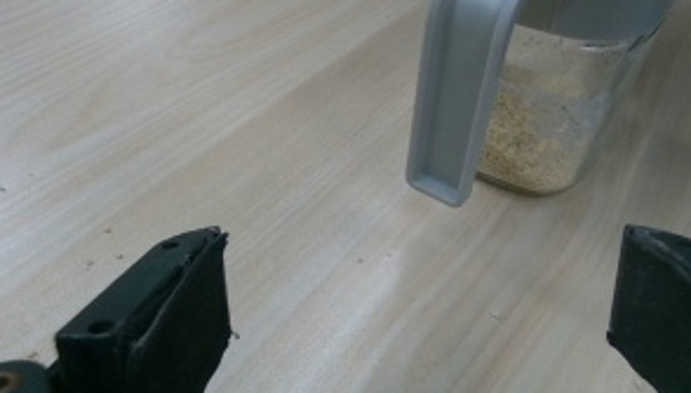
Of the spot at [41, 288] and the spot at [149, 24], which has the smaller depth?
The spot at [41, 288].
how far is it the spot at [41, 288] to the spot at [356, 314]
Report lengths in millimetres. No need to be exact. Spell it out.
One hundred four millimetres.
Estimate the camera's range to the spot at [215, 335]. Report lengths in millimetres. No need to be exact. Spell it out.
Ninety millimetres.
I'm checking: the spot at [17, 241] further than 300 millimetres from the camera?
No.
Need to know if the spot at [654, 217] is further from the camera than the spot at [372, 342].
Yes.
